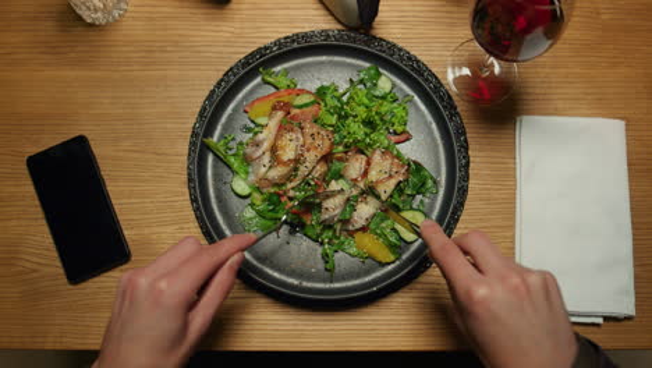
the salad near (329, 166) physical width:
19.9 cm
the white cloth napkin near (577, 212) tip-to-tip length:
23.1 cm
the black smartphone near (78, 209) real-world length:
15.3 cm
